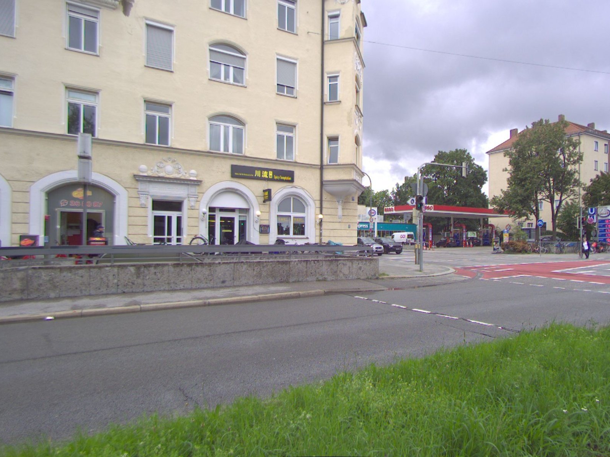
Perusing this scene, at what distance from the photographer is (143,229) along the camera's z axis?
1765 centimetres

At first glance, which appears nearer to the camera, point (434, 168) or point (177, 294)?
point (177, 294)

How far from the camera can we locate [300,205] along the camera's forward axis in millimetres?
21473

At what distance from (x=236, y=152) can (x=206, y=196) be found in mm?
2630

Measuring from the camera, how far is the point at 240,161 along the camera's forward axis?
777 inches

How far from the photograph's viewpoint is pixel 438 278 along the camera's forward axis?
13123 mm

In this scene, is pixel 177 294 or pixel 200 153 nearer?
pixel 177 294

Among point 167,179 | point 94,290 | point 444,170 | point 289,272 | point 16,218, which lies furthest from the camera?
point 444,170

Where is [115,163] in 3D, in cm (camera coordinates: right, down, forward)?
(-833, -273, 1717)

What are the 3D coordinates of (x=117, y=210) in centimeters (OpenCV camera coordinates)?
(-825, -78, 1717)

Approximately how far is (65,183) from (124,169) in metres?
2.31

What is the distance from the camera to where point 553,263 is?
19.2 meters

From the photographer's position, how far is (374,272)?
13.2m

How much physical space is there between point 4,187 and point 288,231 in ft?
40.2

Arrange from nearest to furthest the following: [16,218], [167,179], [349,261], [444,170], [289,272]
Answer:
[289,272]
[349,261]
[16,218]
[167,179]
[444,170]

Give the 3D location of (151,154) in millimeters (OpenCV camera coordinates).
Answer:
(-7018, -3276, 17823)

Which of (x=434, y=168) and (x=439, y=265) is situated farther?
(x=434, y=168)

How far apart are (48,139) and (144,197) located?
4.09 m

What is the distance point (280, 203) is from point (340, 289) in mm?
10918

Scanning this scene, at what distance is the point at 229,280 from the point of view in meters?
10.9

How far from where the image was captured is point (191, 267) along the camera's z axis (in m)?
10.5

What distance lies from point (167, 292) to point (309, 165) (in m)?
13.5

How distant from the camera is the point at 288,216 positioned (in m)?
21.2
